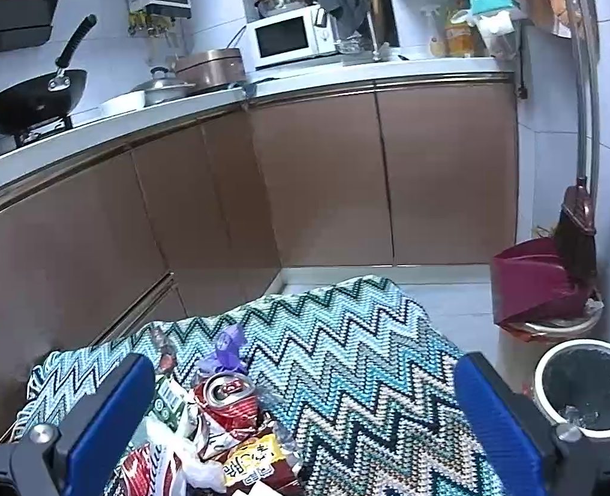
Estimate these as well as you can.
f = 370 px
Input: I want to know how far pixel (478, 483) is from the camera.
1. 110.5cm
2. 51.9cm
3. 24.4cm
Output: 3.
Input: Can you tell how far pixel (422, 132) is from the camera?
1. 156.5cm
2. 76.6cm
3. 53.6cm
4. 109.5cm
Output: 4.
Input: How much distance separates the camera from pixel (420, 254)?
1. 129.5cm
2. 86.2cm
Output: 1.
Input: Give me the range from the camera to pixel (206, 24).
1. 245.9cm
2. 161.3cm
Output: 2.
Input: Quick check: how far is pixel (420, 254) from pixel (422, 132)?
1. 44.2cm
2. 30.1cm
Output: 1.
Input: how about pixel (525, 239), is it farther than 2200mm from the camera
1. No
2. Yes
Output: 1.
